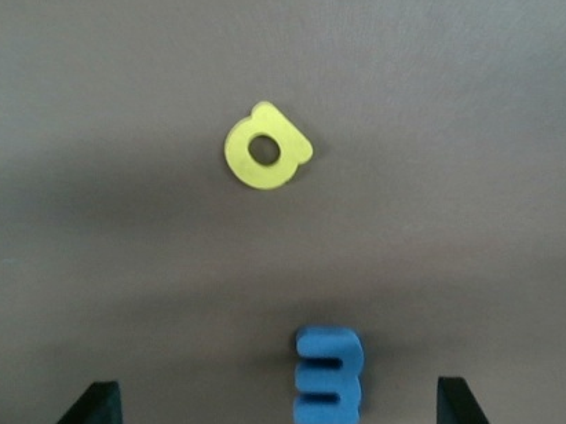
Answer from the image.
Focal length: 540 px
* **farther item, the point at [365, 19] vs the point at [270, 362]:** the point at [270, 362]
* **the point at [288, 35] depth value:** 17.5 cm
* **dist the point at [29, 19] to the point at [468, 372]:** 19.8 cm
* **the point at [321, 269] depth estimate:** 19.3 cm
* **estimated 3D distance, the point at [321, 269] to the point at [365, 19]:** 8.8 cm
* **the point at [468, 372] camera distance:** 20.0 cm
